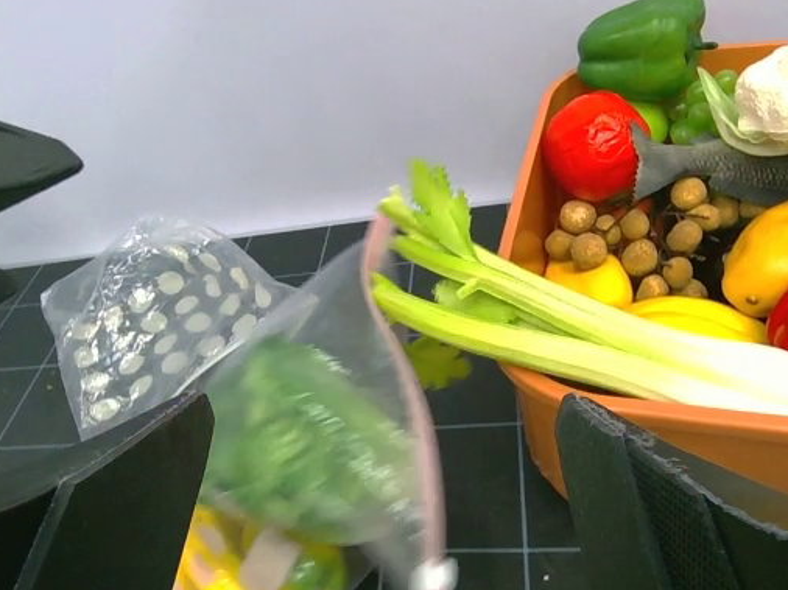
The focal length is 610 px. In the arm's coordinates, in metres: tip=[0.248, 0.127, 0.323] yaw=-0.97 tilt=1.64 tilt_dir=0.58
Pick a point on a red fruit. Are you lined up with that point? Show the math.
Red fruit: at (587, 148)
Spot straight below the gripper: below the image
Offset right in the image ≈ 0.114 m
Offset up in the image ≈ 0.316 m
Image right, in the arm's axes = (cos(yaw), sin(yaw)) = (cos(-0.97), sin(-0.97)) = (0.565, -0.825)
Image up, in the arm's axes = (-sin(yaw), cos(yaw)) = (0.825, 0.565)
Move = offset right × image right + offset up × image up = 0.114 × (0.565, -0.825) + 0.316 × (0.825, 0.565) = (0.325, 0.084) m
Target = tip + move = (0.248, 0.127) + (0.325, 0.084) = (0.573, 0.211) m
Distance to move = √(0.325² + 0.084²) = 0.336 m
Lined up (within 0.02 m)? 0.336 ≥ 0.02, so no
